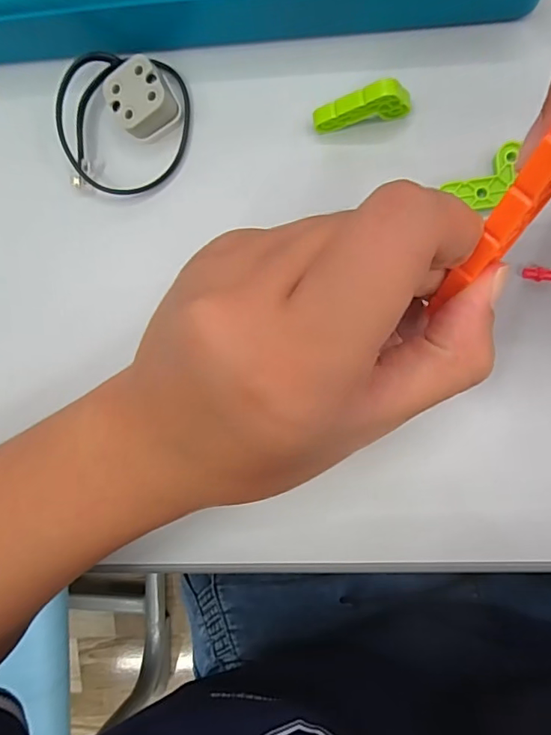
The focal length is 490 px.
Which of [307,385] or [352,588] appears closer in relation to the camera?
[307,385]

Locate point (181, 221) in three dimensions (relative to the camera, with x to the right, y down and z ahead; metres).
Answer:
(-0.044, -0.069, 0.230)

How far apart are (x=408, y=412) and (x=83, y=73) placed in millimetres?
202

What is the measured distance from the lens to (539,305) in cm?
20.3

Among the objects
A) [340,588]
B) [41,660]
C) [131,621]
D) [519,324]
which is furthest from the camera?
[131,621]

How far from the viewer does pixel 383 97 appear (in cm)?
19.0

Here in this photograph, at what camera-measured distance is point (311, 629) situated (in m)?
0.347

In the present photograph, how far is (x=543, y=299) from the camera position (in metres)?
0.203

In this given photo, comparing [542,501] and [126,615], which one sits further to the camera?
[126,615]

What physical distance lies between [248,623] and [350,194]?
321mm

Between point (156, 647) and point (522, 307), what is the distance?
0.874 m

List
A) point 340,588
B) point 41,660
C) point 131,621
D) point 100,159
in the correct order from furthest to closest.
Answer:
1. point 131,621
2. point 41,660
3. point 340,588
4. point 100,159

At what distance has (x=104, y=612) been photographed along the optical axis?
91.7cm

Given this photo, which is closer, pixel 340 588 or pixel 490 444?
pixel 490 444

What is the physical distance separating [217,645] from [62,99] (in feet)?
1.275

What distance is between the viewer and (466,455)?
0.695ft

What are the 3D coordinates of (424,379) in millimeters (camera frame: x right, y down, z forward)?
(39, 3, 130)

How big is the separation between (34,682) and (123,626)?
396 millimetres

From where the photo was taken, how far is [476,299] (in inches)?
5.00

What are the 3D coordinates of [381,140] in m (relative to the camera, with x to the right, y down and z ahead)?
(0.045, -0.096, 0.207)

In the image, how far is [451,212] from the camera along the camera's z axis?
98mm

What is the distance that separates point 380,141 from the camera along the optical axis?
0.208 metres

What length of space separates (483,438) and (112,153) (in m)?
0.210
